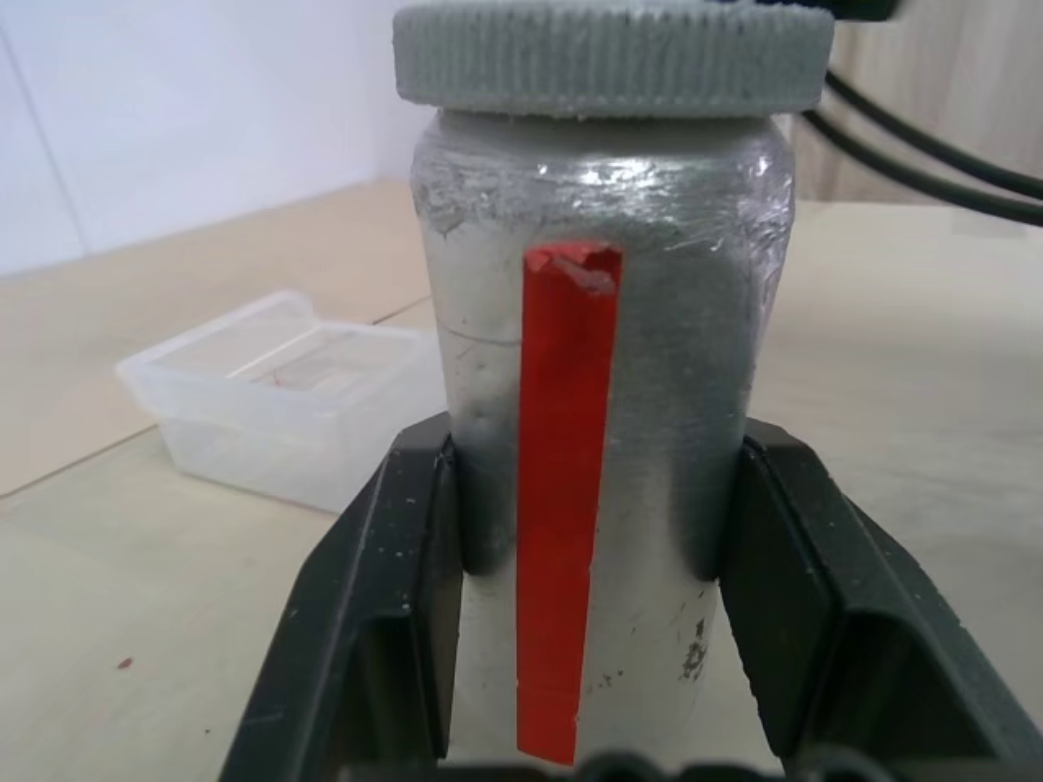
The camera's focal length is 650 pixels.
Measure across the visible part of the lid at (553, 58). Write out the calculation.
Physical size ≈ 4.2 cm
Edges: (396, 58), (828, 58)
Size in pixels = 828 - 396 = 432 px
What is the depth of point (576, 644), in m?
0.081
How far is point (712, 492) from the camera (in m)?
0.078
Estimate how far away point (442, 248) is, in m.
0.070
